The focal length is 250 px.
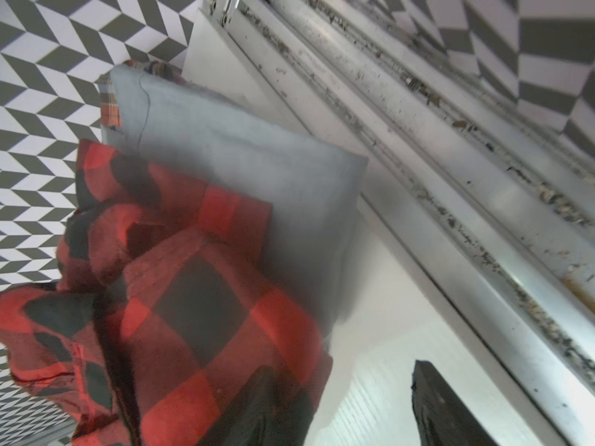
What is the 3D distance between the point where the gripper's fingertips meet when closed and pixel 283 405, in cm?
2.0

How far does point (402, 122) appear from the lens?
157 mm

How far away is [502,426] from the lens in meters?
0.10

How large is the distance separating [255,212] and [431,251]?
100 millimetres

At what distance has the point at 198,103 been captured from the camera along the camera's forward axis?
6.39 inches

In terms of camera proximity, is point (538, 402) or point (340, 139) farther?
point (340, 139)

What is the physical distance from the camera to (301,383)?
9.9 centimetres

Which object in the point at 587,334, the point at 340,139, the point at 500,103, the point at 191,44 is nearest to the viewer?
the point at 587,334

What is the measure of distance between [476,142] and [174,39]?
0.33 meters

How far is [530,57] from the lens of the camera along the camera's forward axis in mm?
85

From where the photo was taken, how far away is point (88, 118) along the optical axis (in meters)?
0.31

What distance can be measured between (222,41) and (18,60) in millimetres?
192

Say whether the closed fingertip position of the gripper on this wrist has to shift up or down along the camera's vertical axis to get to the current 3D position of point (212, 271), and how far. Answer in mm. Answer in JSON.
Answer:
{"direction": "up", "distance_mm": 32}

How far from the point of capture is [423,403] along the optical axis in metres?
0.07

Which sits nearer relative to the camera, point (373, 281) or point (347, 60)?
point (373, 281)

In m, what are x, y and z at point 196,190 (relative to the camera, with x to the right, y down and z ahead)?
(-0.061, -0.018, 0.156)

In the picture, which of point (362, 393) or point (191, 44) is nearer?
point (362, 393)

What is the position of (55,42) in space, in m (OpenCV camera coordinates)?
(-0.229, -0.160, 0.255)

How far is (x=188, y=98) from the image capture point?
165 millimetres

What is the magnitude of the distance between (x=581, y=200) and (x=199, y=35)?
12.58 inches

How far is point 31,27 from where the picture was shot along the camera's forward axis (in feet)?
0.79

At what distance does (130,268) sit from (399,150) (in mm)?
156

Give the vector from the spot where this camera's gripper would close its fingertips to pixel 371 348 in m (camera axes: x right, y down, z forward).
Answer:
(0.031, 0.013, 0.043)

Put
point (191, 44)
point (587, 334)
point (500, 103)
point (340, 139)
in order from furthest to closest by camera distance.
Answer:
point (191, 44) → point (340, 139) → point (500, 103) → point (587, 334)

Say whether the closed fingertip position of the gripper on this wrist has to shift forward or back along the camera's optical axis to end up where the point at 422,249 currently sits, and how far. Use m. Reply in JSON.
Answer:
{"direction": "forward", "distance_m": 0.040}

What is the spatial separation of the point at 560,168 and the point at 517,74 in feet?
0.16

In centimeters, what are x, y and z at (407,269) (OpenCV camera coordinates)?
(5.7, 2.2, 12.7)
